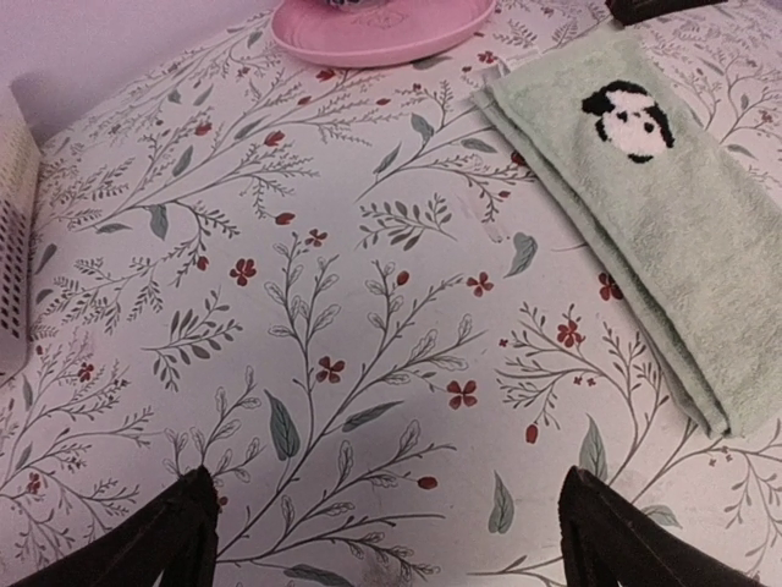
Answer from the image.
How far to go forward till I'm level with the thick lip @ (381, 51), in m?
The along-axis distance from the fingertips to the thick lip @ (381, 51) works out to 0.237 m.
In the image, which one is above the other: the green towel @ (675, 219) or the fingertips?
In the image, the green towel @ (675, 219) is above the fingertips.
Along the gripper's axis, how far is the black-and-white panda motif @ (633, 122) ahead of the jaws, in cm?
Along where the gripper points, the separation between its tips and the black-and-white panda motif @ (633, 122) is 16.9 cm.
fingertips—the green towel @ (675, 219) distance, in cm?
The distance from the fingertips to the green towel @ (675, 219) is 19.5 cm.
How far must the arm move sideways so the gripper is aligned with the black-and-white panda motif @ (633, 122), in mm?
Lining my fingers up with the black-and-white panda motif @ (633, 122) takes a sideways move of 148 mm right.
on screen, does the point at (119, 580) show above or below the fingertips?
The point at (119, 580) appears below the fingertips in the image.
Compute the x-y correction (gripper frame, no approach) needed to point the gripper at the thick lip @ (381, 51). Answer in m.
The in-plane displacement from the gripper axis to the thick lip @ (381, 51) amounts to 0.005 m left and 0.123 m up.
